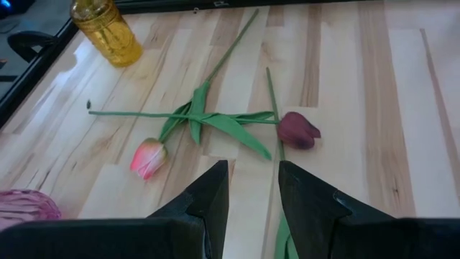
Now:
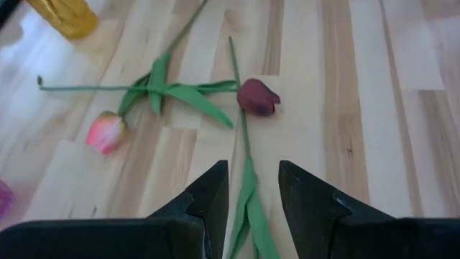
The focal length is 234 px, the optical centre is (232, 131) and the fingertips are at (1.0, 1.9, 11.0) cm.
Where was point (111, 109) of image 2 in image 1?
[153, 136]
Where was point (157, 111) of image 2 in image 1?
[196, 139]
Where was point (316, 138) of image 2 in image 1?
[358, 175]
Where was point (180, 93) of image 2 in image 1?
[219, 122]
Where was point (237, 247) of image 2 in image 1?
out of view
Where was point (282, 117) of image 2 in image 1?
[321, 151]
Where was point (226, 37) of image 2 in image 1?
[264, 68]
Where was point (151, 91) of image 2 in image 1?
[191, 119]
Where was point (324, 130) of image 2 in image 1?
[366, 167]
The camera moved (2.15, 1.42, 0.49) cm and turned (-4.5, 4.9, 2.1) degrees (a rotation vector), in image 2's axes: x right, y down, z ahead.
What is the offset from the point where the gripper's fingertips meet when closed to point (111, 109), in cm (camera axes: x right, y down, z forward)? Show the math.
Match in image 1: (153, 136)
Lens distortion: small, but there's too little parallax to triangulate reliably
Depth by eye ≈ 29.9 cm
Right of the camera ≈ -15.7 cm
Down from the camera ≈ -2.9 cm
From the fingertips = (right, down, depth) - fingertips = (-15.7, -2.9, 29.9) - (1.0, 1.9, 11.0) = (-16.7, -4.8, 18.9) cm
Between the fingers? no
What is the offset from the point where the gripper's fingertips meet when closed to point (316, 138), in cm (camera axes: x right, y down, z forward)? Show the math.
Match in image 1: (358, 175)
Lens distortion: small, but there's too little parallax to triangulate reliably
Depth by eye ≈ 24.6 cm
Right of the camera = (x - centre x) × depth / focal length = (316 - 232) × 24.6 / 234 = 8.8 cm
Down from the camera = (y - centre y) × depth / focal length = (138 - 131) × 24.6 / 234 = 0.7 cm
From the fingertips = (right, down, depth) - fingertips = (8.8, 0.7, 24.6) - (1.0, 1.9, 11.0) = (7.8, -1.2, 13.6) cm
Between the fingers? no
